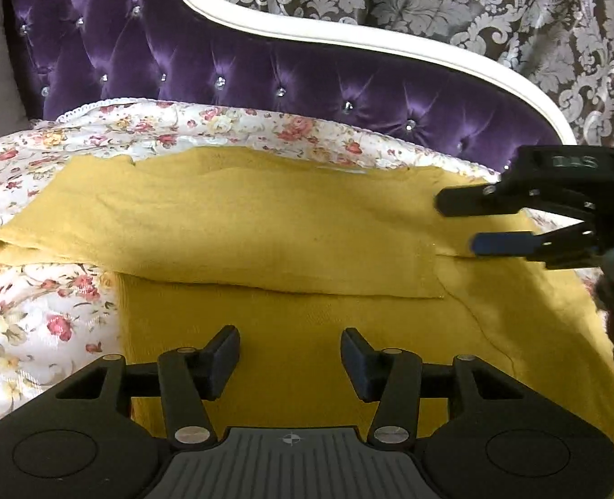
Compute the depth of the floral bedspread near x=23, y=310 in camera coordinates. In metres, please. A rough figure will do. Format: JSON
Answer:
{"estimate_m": 0.13}
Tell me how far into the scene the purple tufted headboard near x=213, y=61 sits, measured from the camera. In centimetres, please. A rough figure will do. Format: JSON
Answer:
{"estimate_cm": 44}
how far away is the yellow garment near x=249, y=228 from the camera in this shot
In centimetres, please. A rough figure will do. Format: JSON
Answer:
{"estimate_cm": 22}
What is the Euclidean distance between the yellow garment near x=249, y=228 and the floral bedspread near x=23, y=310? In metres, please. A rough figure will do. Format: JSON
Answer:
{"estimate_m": 0.15}
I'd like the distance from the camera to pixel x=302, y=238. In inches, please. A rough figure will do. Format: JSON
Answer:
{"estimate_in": 9}
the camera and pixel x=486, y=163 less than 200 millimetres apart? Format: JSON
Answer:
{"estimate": false}
